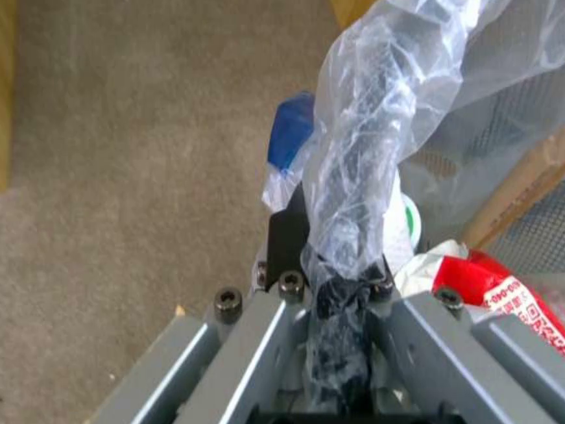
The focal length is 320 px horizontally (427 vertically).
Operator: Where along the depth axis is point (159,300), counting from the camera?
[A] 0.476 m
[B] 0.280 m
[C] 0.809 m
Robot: A
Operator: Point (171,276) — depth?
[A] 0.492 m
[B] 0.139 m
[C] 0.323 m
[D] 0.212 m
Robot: A
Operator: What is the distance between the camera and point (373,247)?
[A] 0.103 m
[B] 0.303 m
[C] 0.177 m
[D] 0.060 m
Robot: A
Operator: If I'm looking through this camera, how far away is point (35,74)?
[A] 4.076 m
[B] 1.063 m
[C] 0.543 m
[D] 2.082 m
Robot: C
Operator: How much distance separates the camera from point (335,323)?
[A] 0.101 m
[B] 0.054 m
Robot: A
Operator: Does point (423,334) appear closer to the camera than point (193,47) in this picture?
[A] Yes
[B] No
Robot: A
